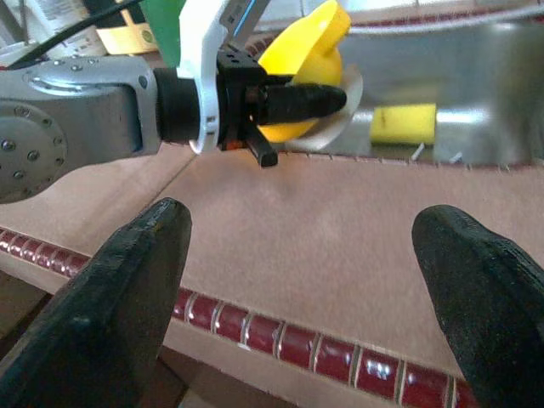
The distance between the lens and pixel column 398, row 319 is 17 cm.
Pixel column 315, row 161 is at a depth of 28 cm.
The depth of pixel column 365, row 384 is 15 cm.
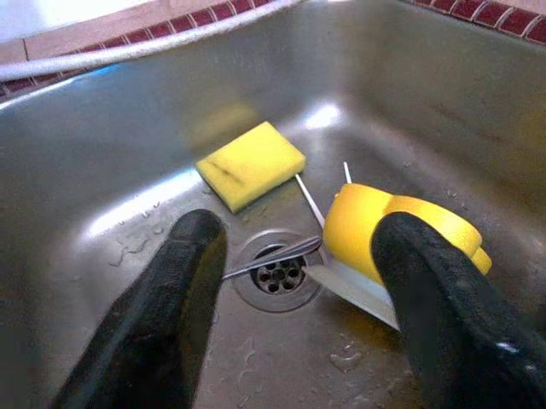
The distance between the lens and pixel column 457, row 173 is 32 cm.
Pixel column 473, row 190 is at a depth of 31 cm.
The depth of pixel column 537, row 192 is 28 cm.
